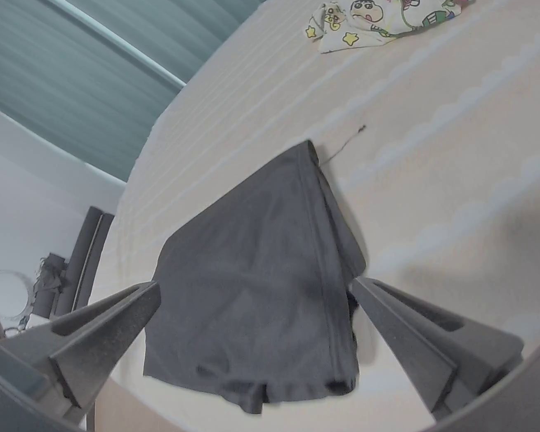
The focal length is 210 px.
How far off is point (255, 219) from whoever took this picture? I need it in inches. 8.5 inches
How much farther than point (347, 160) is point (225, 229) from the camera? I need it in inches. 2.1 inches
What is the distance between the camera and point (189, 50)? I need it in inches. 45.8 inches
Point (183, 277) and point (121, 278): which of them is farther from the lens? Point (121, 278)
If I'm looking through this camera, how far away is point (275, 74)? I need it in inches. 13.5 inches
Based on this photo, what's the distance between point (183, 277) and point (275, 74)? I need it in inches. 14.7 inches
